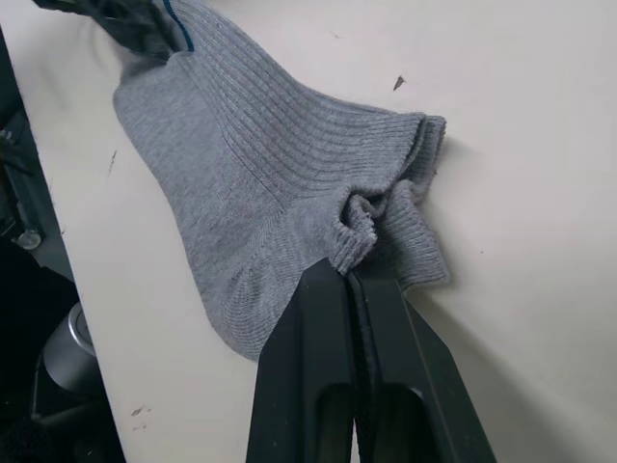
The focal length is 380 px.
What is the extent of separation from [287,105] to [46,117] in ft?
0.717

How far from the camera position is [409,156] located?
0.342 feet

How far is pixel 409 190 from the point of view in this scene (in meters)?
0.099

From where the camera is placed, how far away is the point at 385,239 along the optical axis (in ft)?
0.320

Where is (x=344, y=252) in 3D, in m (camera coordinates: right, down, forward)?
(0.009, 0.004, 0.086)

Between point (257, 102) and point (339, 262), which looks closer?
point (339, 262)

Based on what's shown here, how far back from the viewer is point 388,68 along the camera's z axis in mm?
150

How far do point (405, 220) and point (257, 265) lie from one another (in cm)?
4.8

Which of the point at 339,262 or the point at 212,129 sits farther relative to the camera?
the point at 212,129

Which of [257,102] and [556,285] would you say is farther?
[257,102]

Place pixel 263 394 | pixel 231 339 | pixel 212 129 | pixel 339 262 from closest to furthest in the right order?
pixel 263 394 < pixel 339 262 < pixel 231 339 < pixel 212 129

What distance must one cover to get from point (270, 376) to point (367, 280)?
2.7cm

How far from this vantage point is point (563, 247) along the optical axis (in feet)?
0.336

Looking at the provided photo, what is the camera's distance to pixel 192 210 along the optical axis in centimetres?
14.3

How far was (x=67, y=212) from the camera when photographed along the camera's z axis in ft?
0.666

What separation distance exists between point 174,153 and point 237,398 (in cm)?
10.4

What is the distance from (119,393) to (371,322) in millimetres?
123

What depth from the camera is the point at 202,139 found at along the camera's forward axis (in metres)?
0.158

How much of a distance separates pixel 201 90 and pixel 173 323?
0.104 metres

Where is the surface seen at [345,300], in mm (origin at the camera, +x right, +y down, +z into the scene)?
(7, 13, 72)

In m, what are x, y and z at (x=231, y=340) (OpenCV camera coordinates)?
(-0.023, 0.032, 0.115)

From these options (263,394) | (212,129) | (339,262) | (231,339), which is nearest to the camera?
(263,394)

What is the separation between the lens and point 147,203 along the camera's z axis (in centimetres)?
17.9
